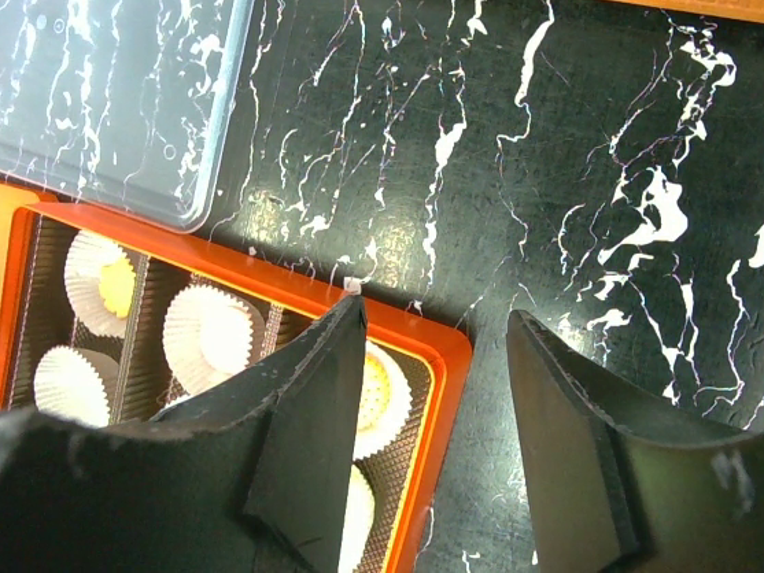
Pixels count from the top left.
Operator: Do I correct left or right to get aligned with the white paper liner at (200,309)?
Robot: left
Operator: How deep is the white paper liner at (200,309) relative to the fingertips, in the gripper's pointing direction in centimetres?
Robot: 11.1
